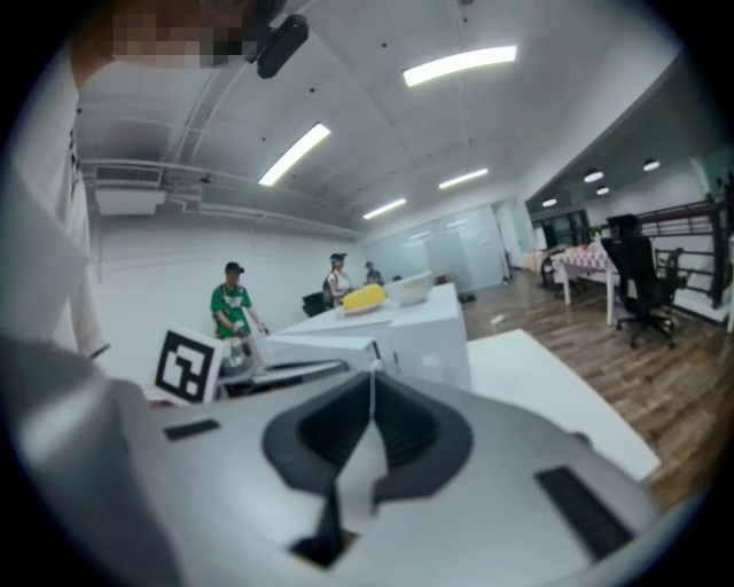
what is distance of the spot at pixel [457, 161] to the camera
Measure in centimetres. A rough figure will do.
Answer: Its depth is about 381 centimetres.
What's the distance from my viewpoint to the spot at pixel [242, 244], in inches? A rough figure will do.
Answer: The depth is 110 inches.
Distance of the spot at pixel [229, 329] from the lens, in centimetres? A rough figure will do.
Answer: Maybe 174 centimetres.
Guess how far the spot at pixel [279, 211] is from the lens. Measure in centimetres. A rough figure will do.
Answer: About 334 centimetres.
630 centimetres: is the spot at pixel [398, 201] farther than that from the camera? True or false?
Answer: false
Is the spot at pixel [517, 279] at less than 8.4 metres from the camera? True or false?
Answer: true
